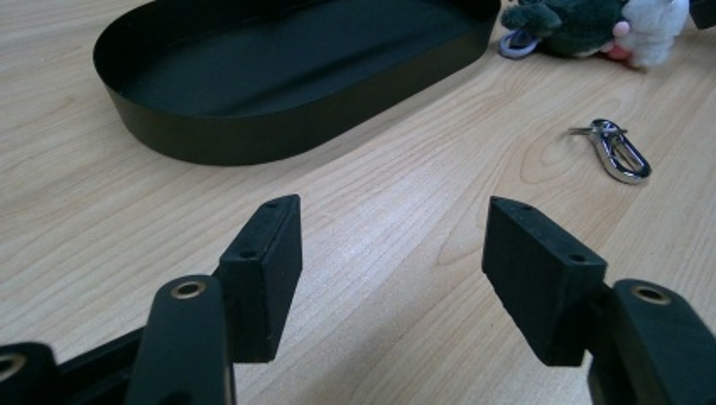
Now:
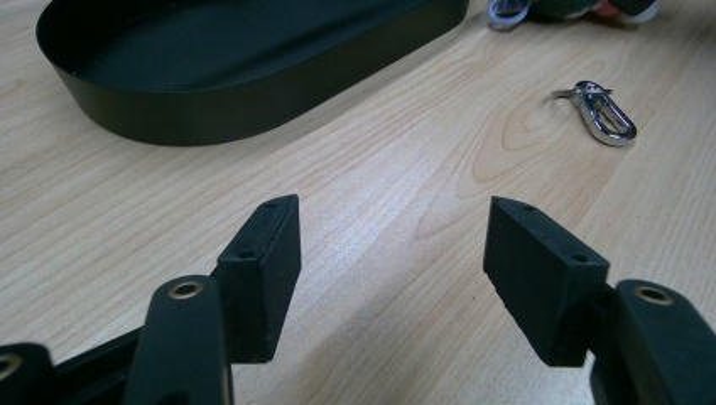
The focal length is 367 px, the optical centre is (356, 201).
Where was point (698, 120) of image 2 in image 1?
[711, 161]
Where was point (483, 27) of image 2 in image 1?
[503, 62]
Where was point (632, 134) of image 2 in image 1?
[646, 172]
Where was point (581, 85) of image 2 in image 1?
[597, 123]
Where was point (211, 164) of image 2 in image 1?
[245, 184]
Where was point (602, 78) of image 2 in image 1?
[617, 116]
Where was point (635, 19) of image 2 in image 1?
[645, 62]
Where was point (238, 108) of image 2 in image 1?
[274, 133]
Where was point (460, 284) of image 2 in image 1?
[478, 311]
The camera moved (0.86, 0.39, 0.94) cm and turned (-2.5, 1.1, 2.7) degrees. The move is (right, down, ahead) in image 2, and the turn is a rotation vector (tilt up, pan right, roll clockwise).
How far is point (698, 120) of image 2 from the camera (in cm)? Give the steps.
Same point in image 1: (711, 161)
Lens distortion: small
Without the rotation = (711, 161) rotated by (2.5, -1.1, -2.7) degrees = (697, 129)
Disparity in y = 129 - 120 = 9 px, too small to triangulate
Depth ≈ 20.9 cm
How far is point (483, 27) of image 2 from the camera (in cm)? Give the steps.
Same point in image 1: (503, 62)
Lens distortion: small
Without the rotation = (503, 62) rotated by (2.5, -1.1, -2.7) degrees = (490, 38)
Disparity in y = 38 - 27 = 11 px
Pixels from centre = 38 - 201 = -163 px
Depth = (focal length * move down - pixels from centre * move ahead) / disparity = (367 * 0.39 - (-163) * 0.94) / 11 = (143.13 - (-153.22)) / 11 = 296.35 / 11 = 26.9 cm
